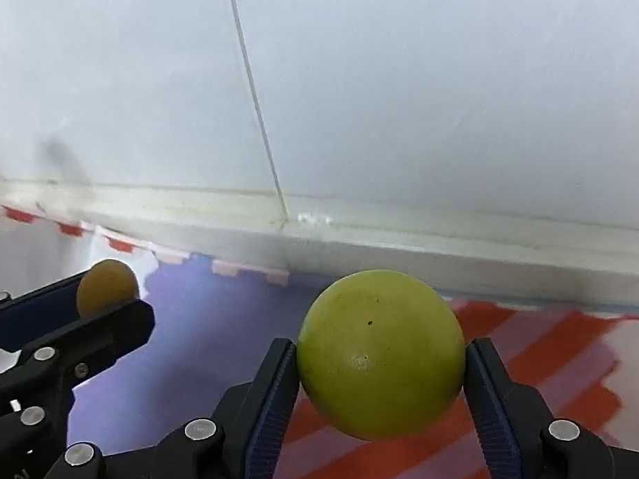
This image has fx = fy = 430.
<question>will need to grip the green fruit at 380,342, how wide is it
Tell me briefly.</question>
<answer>Somewhere near 0.042 metres.</answer>
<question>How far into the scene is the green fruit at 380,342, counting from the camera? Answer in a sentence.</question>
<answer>It's 0.093 metres away.</answer>
